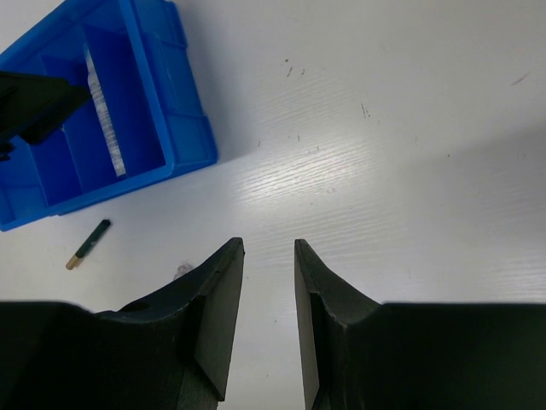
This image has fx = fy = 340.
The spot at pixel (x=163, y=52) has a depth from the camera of 339 millimeters.
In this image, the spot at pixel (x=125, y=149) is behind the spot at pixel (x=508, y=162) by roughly 109 millimeters.
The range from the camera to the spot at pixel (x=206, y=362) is 79 millimeters.
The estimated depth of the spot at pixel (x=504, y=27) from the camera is 259 millimeters.
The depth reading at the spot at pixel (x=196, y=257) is 435 millimeters.
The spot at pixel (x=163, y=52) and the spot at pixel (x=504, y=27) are 306 millimeters apart.
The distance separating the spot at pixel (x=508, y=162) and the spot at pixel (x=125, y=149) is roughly 384 millimeters.
